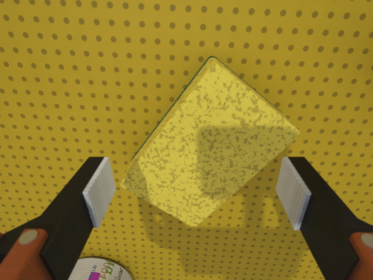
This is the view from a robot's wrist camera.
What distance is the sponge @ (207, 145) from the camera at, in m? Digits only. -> 0.131
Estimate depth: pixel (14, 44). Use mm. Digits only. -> 140
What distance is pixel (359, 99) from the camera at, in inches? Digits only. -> 5.9
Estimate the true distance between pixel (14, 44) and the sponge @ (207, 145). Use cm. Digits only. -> 13.6
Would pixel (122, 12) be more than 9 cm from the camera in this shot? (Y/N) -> Y
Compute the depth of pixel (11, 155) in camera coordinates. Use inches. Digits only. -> 7.0
